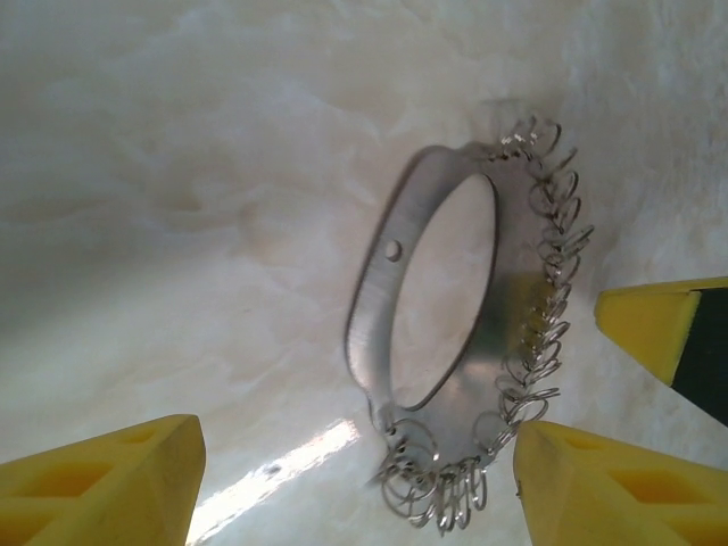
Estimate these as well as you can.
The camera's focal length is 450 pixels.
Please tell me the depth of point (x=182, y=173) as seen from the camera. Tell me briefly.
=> 141 millimetres or so.
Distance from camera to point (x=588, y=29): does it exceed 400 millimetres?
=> no
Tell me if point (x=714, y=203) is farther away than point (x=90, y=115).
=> yes
